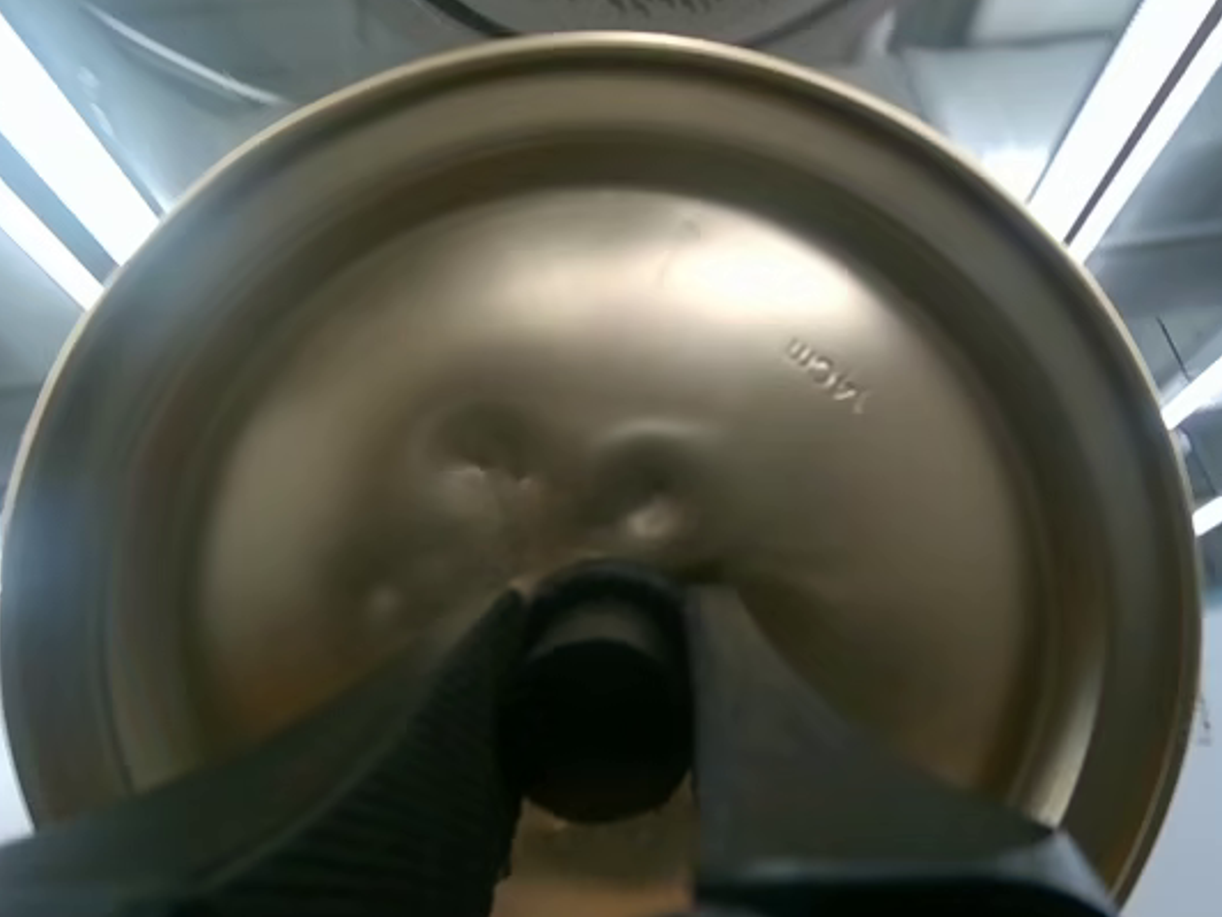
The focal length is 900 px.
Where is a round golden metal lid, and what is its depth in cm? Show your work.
Position in the image: (534, 306)
Opposite edges: (41, 405), (1182, 485)
Apparent span = sqrt((1182 - 41)^2 + (485 - 405)^2) = 1144 px
Real span ≈ 16.6 cm
Depth = focal length * real span / apparent span = 900 * 16.6 / 1144 = 13.1 cm
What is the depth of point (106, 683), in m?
0.135
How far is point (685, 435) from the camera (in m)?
0.141
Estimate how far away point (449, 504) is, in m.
0.141
